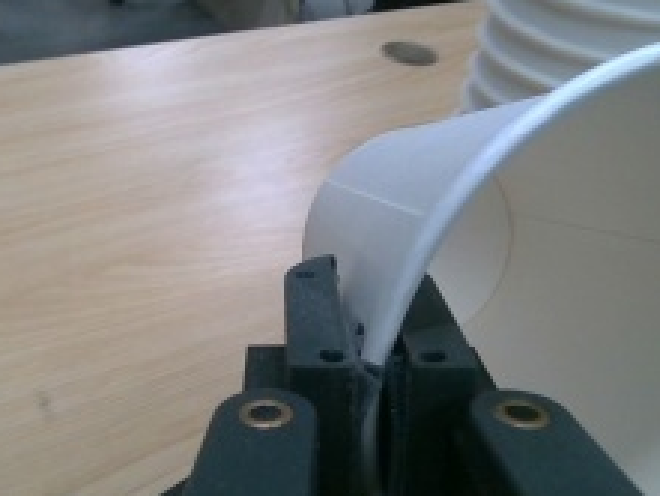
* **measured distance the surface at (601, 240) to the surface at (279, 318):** 6.4 inches
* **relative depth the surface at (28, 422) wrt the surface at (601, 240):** 2.3 inches
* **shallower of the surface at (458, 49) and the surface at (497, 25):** the surface at (497, 25)
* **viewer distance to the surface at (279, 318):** 12.1 inches
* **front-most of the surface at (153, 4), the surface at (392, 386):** the surface at (392, 386)
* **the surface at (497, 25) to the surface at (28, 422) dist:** 9.4 inches
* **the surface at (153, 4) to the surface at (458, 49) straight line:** 69.2 inches
